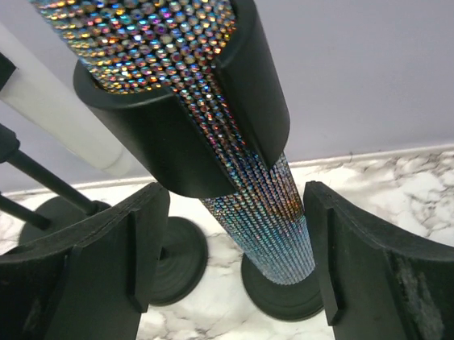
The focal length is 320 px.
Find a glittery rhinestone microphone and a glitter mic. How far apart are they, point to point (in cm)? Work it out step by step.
Glittery rhinestone microphone: pixel (147, 19), depth ≈ 6.0 cm
Glitter mic: pixel (176, 73), depth ≈ 6.6 cm
Gap in the image plane ≈ 1.0 cm
Depth gap = 6.6 - 6.0 = 0.6 cm
Straight-line distance = sqrt(gap in the image plane^2 + depth gap^2) = sqrt(1.0^2 + 0.6^2) = 1.2 cm
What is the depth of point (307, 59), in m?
0.307
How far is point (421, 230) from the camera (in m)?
0.340
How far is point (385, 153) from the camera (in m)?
0.407
